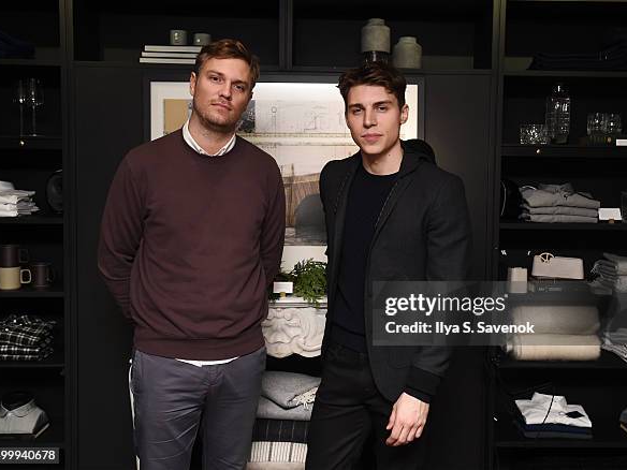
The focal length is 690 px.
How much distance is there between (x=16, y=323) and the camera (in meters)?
3.15

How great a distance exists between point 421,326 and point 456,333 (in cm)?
111

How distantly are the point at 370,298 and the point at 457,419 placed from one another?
1446 mm

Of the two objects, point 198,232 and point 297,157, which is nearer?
point 198,232

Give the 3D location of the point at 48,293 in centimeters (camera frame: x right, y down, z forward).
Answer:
(-116, 26, 302)

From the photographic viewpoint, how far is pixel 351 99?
79.7 inches

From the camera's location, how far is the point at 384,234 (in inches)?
76.6

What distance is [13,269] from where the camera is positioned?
3082 millimetres

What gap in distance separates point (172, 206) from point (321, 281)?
0.98 meters

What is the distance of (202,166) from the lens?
2.23 meters

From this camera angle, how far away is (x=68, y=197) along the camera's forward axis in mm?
2990

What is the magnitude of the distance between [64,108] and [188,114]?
523 mm

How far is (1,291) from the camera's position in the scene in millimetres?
3025

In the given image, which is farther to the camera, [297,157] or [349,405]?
[297,157]

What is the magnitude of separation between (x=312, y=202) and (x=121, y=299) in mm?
1127

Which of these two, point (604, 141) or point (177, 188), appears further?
point (604, 141)

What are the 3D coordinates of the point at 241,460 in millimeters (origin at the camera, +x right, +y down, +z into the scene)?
(-247, 771, 2344)

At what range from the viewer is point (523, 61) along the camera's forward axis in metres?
3.46

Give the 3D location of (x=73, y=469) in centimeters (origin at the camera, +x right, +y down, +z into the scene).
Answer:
(-108, 106, 310)

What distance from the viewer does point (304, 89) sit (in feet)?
10.1

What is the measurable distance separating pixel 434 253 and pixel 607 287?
1727 millimetres
